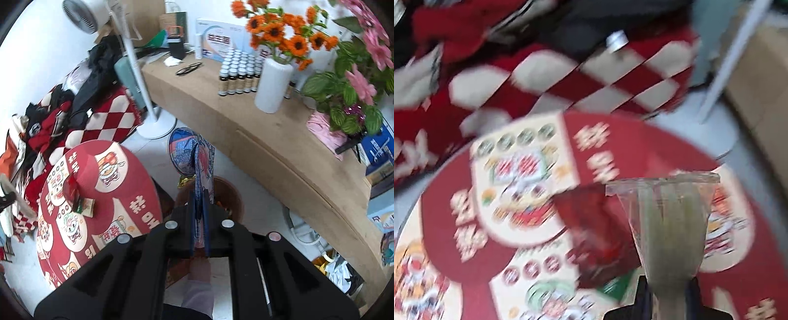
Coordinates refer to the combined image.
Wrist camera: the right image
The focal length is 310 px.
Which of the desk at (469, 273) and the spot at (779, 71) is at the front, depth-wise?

The desk at (469, 273).

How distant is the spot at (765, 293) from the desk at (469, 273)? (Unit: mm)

~409 mm.

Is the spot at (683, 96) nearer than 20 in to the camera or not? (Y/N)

N.

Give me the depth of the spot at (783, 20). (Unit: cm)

~73.2 cm.

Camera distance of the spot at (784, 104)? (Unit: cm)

~65.6 cm.

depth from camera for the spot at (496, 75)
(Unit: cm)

~70.8 cm.

